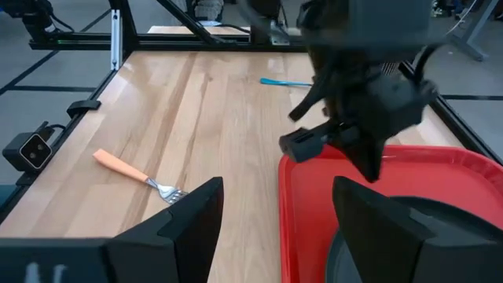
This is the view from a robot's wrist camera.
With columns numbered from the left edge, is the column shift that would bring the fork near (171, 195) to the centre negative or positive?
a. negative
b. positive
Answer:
b
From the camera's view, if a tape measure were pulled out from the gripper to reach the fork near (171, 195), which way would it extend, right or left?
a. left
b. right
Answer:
a
